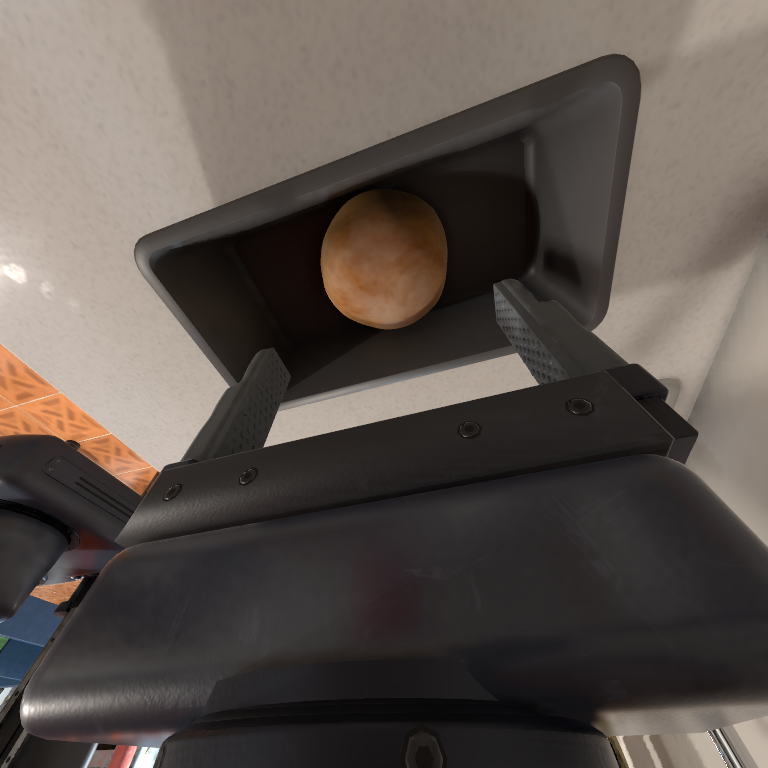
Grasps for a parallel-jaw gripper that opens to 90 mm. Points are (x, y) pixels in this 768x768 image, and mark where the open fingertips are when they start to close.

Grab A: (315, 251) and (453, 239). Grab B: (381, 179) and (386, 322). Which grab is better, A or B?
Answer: A

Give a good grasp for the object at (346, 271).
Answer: [[317, 261], [452, 260]]

